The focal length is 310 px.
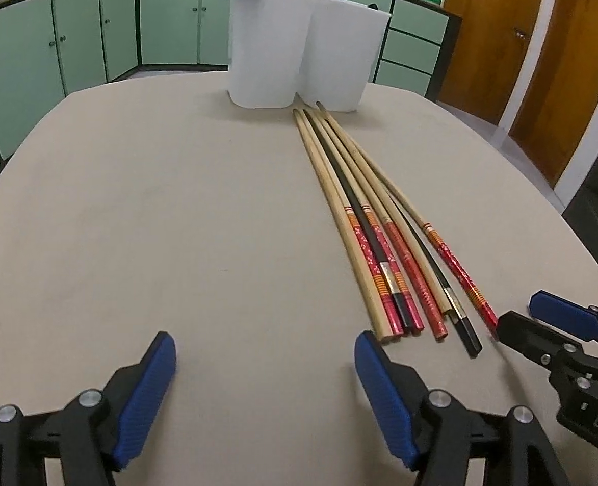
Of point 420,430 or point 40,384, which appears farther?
point 40,384

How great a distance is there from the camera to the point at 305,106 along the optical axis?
315mm

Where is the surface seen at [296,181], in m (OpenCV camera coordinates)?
(-0.001, -0.042, 0.213)

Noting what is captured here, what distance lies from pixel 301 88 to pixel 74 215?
0.831ft

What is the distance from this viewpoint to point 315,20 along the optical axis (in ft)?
0.759

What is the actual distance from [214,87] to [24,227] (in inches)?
10.25

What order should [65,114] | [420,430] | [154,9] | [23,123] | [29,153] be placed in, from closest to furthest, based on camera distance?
[420,430]
[29,153]
[65,114]
[23,123]
[154,9]

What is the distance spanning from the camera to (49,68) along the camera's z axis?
0.960 metres

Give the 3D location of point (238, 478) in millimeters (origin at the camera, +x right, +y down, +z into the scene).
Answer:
(-20, 85, 88)

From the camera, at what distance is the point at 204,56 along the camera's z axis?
1846 mm

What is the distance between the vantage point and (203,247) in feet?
0.523

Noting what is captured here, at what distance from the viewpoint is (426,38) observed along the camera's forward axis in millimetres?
1602

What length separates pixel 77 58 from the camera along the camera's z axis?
1142 mm

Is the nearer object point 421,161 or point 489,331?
point 489,331

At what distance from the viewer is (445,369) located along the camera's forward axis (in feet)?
0.437

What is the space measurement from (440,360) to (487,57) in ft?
9.848

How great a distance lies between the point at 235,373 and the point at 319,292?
0.058m

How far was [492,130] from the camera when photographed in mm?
2254

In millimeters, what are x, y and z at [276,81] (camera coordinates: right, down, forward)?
(-19, -156, 273)

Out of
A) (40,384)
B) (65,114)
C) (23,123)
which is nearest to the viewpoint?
(40,384)

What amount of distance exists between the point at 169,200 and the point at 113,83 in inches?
11.25

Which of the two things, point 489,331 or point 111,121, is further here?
point 111,121

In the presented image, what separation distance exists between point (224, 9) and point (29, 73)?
1.283 metres
